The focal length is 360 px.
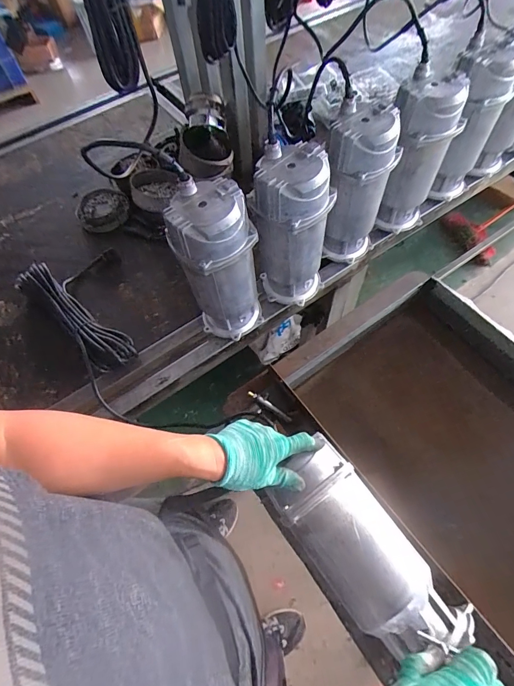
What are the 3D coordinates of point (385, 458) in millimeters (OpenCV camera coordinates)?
(329, 294, 910)

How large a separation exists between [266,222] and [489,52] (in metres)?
0.564

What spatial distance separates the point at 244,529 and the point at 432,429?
81.5cm

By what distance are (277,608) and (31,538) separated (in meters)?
1.230

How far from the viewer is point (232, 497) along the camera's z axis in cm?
136.4

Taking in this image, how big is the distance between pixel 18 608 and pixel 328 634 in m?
1.294

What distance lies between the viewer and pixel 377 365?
896 mm

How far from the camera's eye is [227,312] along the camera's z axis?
0.683 m

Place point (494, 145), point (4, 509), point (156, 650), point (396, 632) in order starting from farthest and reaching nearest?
point (494, 145) > point (396, 632) > point (156, 650) > point (4, 509)

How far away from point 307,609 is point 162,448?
1.110 m

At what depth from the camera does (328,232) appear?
75.3 centimetres

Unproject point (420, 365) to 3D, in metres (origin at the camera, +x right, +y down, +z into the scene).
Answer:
(0.395, 0.054, 0.861)

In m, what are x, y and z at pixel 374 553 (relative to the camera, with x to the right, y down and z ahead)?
(0.151, 0.270, 0.457)

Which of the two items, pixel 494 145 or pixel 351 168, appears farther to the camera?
pixel 494 145

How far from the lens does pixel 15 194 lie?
4.085 feet

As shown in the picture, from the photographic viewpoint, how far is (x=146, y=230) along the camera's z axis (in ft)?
3.170

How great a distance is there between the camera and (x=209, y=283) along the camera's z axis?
607mm

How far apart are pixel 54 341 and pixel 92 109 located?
973mm

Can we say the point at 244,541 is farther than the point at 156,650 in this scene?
Yes

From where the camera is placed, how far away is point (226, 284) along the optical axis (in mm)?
599

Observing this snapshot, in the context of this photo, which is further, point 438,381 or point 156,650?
point 438,381

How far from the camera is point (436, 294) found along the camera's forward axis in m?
0.805

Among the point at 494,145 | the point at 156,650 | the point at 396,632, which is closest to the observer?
the point at 156,650
